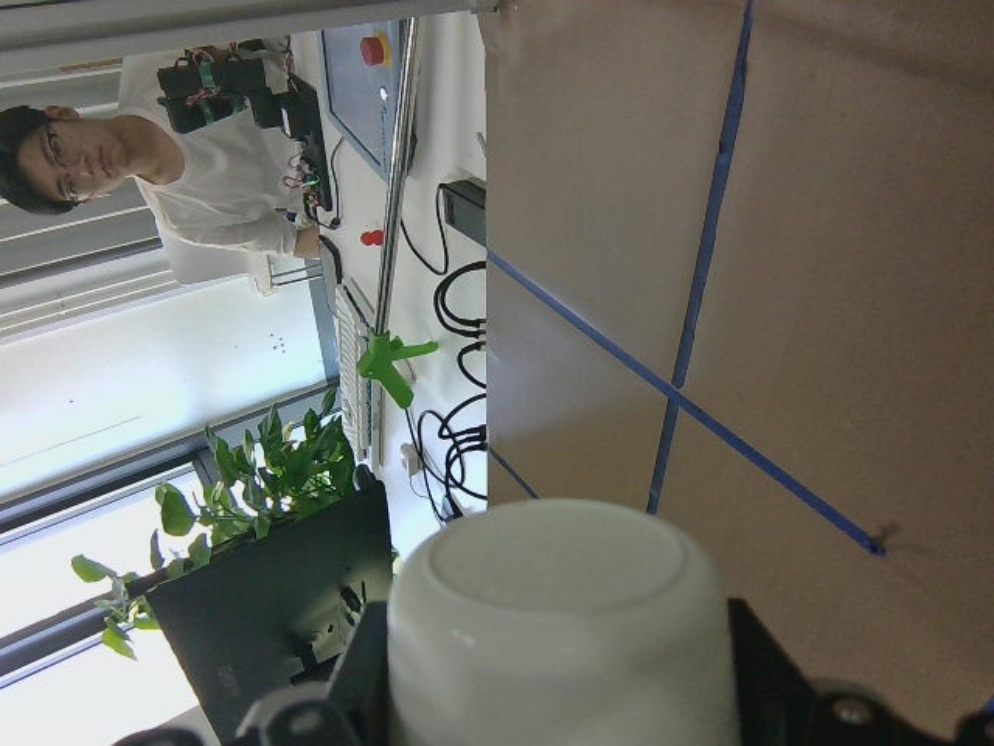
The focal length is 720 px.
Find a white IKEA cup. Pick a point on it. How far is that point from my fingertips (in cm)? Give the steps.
Where the fingertips would meet: pixel (554, 639), depth: about 16.0 cm
White IKEA cup: pixel (553, 622), depth: about 11.2 cm
Forward = object depth - fingertip depth = 11.2 - 16.0 = -4.8 cm
Right of the fingertips: about -0.3 cm
Down from the fingertips: about -2.1 cm
Straight-line distance = sqrt(forward^2 + right^2 + down^2) = sqrt((-4.8)^2 + (-0.3)^2 + (-2.1)^2) = 5.2 cm
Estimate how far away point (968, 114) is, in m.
0.28
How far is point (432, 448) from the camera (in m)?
1.17
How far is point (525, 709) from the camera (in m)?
0.11
